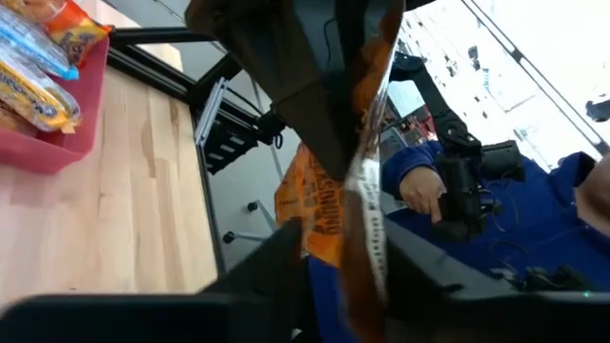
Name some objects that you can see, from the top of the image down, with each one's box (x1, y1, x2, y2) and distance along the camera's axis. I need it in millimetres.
1. blue snack package: [0, 5, 79, 80]; 360 mm
2. pink plastic bin: [0, 38, 110, 174]; 339 mm
3. yellow snack package: [0, 44, 81, 133]; 327 mm
4. yellow snack package: [0, 101, 38, 136]; 329 mm

